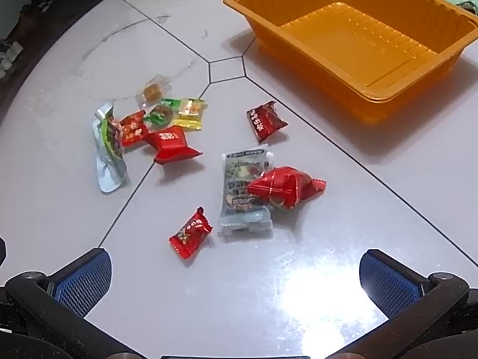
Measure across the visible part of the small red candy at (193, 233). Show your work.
Real size: about 4.0 cm
Endpoints: (176, 252), (207, 219)
Size in the image = sqrt((207 - 176)^2 + (252 - 219)^2) = 45 px
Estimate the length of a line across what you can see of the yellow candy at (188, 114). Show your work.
Real size: about 3.8 cm
Endpoints: (185, 130), (192, 98)
Size in the image = sqrt((192 - 185)^2 + (130 - 98)^2) = 33 px
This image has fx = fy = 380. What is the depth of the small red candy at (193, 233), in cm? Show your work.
Depth = focal length * real size / size in the image = 380 * 4.0 / 45 = 33.8 cm
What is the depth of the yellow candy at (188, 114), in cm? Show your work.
Depth = focal length * real size / size in the image = 380 * 3.8 / 33 = 43.8 cm
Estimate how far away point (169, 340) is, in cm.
28.0
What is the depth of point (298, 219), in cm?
32.9
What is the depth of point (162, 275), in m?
0.319
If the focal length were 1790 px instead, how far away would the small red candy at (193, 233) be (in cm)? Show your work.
Depth = focal length * real size / size in the image = 1790 * 4.0 / 45 = 159.1 cm
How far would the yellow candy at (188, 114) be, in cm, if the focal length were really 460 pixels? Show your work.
Depth = focal length * real size / size in the image = 460 * 3.8 / 33 = 53.0 cm
